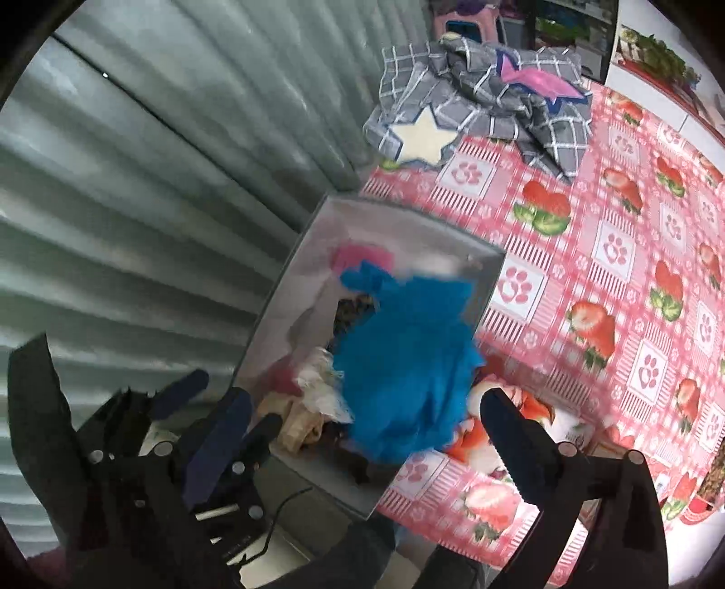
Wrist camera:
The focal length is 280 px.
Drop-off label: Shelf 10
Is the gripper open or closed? The gripper is open.
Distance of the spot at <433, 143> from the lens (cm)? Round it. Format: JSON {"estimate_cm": 36}
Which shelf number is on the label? Shelf 10
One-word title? Laundry
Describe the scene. A wide-angle view looks down on a grey bin holding a bright blue cloth and other crumpled items. The bin sits on a pink and white table covering with strawberries and paw prints, next to a grey corrugated surface. A crumpled grey checked cloth with star shapes lies at the top, and black gripper parts show at the bottom.
